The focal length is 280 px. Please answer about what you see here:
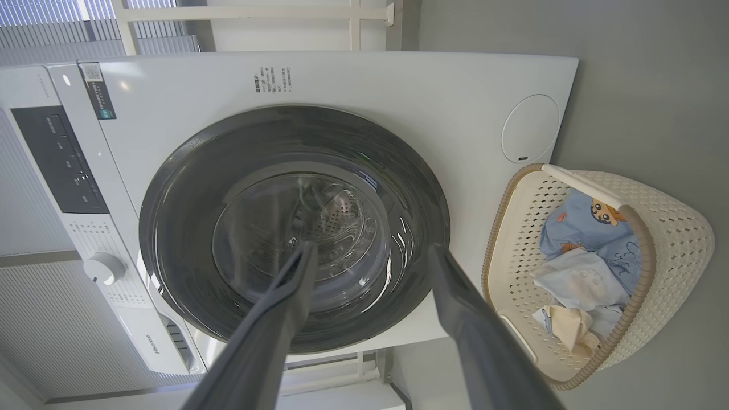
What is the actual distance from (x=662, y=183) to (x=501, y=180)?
0.196m

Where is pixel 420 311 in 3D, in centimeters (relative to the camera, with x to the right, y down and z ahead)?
(11.7, 22.2, 57.7)

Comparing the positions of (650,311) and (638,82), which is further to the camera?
(638,82)

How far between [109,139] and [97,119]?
0.025 metres

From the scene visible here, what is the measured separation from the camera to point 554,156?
48.5 cm

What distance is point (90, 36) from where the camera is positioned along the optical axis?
0.859 metres

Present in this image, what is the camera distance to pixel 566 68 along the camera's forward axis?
40.1 centimetres

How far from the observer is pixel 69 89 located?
304mm

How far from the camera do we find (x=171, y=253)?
388 mm

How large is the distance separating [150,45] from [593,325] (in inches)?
53.25

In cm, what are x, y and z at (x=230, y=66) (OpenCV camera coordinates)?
(-15.5, -16.0, 32.3)

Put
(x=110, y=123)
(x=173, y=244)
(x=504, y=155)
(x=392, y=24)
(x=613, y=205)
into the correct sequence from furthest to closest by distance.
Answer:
(x=392, y=24) → (x=504, y=155) → (x=173, y=244) → (x=110, y=123) → (x=613, y=205)

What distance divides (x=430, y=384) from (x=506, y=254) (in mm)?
912

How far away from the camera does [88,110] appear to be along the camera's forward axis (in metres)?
0.316

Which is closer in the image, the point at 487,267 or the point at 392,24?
the point at 487,267

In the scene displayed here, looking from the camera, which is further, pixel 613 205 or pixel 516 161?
pixel 516 161

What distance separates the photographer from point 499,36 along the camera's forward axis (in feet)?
1.979

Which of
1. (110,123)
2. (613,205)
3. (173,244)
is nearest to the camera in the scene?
(613,205)

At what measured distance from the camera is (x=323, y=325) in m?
0.524

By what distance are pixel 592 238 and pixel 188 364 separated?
2.407 feet

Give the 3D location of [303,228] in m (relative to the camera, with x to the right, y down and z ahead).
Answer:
(-0.107, 0.044, 0.497)

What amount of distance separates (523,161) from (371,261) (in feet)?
1.013

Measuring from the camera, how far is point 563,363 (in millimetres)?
383
